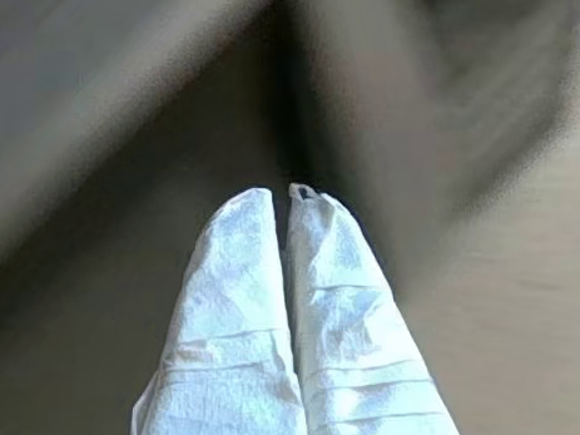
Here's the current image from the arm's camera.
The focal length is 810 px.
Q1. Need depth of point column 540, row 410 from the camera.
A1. It's roughly 38.8 centimetres from the lens.

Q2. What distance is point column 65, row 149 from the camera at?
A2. Somewhere near 15.3 centimetres.

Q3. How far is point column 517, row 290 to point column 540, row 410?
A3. Close to 5.9 centimetres.

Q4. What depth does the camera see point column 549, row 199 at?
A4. Approximately 42.4 centimetres.

